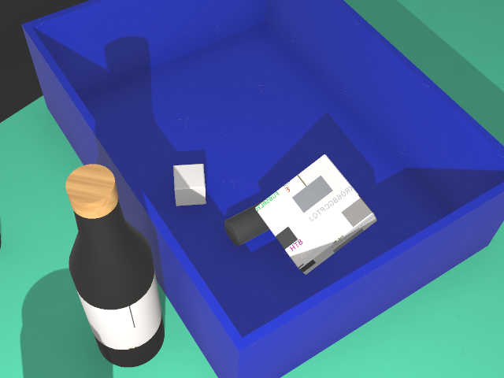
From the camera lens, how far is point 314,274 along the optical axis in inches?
25.08

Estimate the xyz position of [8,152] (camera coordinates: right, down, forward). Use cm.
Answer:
(-26.2, -3.9, 71.3)

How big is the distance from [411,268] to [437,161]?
147 millimetres

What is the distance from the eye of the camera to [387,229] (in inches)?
26.39

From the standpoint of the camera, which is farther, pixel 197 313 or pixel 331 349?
pixel 331 349

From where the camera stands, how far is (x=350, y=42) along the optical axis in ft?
2.317

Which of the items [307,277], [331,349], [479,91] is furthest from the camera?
[479,91]

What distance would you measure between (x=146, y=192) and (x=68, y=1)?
166.6cm

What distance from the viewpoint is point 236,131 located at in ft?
2.425

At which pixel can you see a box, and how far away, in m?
(316, 214), 0.599 m

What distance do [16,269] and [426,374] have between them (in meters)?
0.390

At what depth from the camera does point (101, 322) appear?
508 mm

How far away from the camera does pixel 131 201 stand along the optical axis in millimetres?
565

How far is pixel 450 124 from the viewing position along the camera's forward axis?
2.046 ft

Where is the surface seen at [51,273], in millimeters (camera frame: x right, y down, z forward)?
(-190, 80, 630)

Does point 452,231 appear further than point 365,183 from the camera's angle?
No

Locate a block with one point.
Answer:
(189, 184)

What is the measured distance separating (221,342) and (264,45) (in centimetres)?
43.6

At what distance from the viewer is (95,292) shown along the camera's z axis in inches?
18.38
